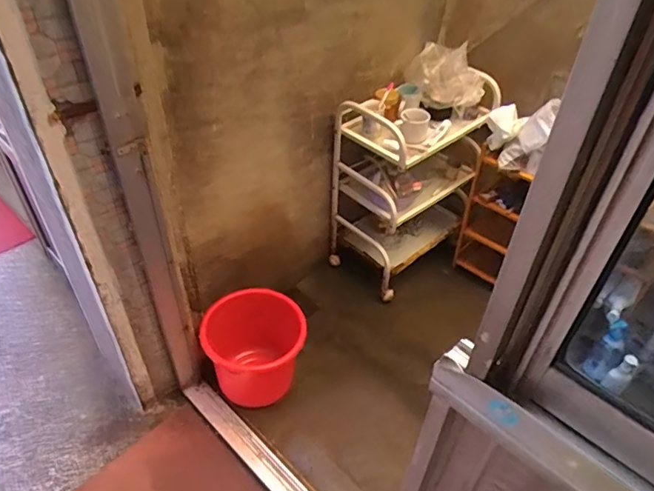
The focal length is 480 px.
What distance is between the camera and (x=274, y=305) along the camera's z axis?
1.613 m

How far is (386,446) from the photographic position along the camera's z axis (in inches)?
65.04

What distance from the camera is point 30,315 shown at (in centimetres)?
186.6

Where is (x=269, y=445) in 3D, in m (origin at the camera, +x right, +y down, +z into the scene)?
(-0.181, 0.635, 1.538)

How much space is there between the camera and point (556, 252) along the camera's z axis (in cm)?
44.7

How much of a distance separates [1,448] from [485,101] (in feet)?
6.579

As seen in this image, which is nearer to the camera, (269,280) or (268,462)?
(268,462)

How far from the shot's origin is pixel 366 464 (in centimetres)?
160.7

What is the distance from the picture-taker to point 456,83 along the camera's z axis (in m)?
1.713

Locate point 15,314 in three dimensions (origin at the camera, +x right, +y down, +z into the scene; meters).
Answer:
(-1.210, 0.267, 1.863)

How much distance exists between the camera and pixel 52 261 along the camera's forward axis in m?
2.052

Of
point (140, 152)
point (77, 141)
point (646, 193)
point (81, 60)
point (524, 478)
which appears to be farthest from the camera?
point (140, 152)

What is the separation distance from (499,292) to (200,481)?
51.99 inches

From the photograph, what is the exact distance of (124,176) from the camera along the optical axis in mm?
1075

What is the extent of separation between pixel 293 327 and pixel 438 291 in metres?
0.713

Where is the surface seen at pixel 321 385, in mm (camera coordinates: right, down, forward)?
(-20, 540, 1872)

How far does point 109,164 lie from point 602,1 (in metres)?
0.963

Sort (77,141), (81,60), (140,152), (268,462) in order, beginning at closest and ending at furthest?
1. (81,60)
2. (77,141)
3. (140,152)
4. (268,462)

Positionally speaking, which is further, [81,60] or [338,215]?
[338,215]

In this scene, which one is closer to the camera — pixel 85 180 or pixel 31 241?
pixel 85 180

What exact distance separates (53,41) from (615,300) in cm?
180.6

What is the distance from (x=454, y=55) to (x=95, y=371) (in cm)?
168.5

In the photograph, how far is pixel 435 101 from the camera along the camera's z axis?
176.5cm
